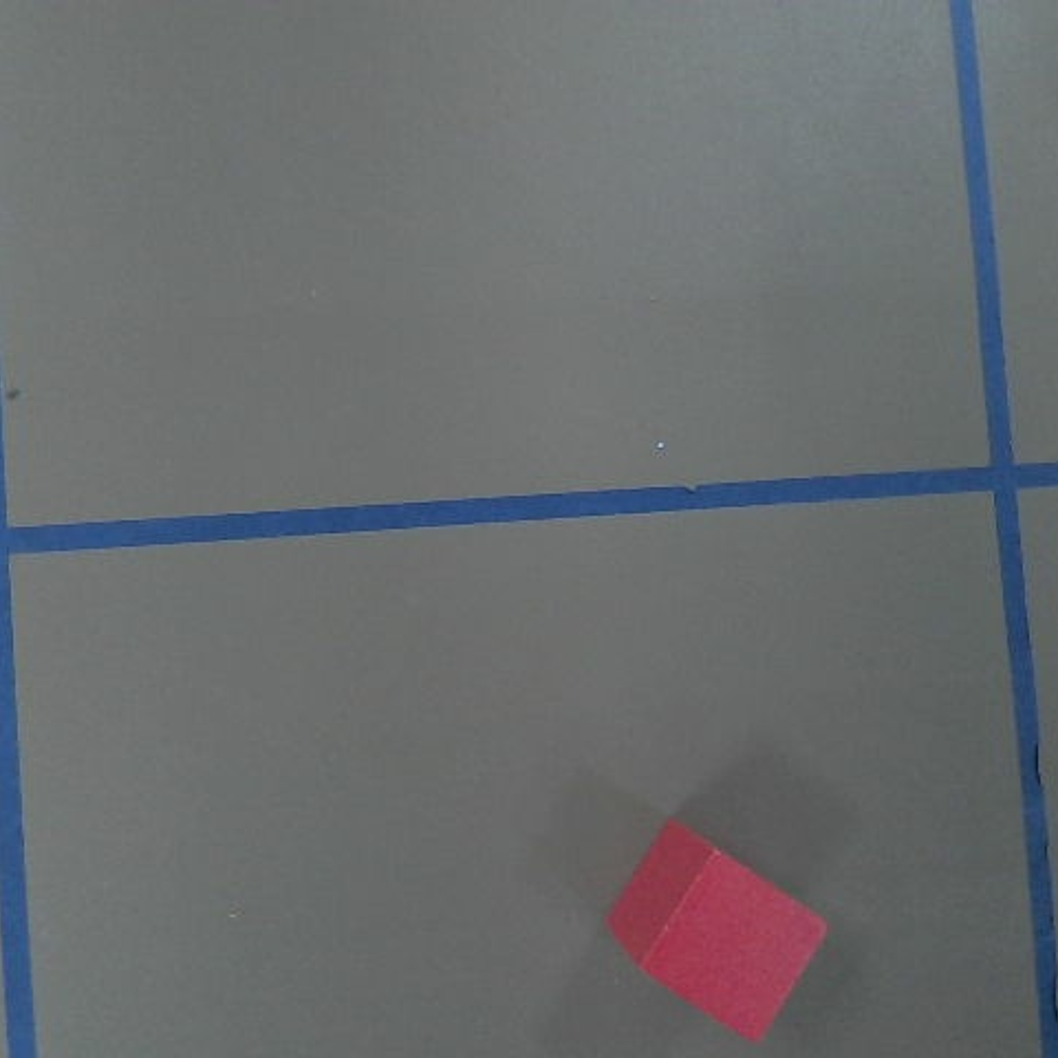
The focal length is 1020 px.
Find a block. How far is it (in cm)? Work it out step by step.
Pixel: (699, 920)
Opposite edges: (632, 877), (792, 984)
Size in the image = √((792 − 632)² + (984 − 877)²) = 192 px
Physical size ≈ 6.7 cm
Depth = focal length × physical size ÷ size in the image = 1020 × 6.7 ÷ 192 = 35.6 cm
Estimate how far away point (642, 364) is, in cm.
41.1
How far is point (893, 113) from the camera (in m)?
0.426
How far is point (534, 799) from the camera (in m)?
0.401
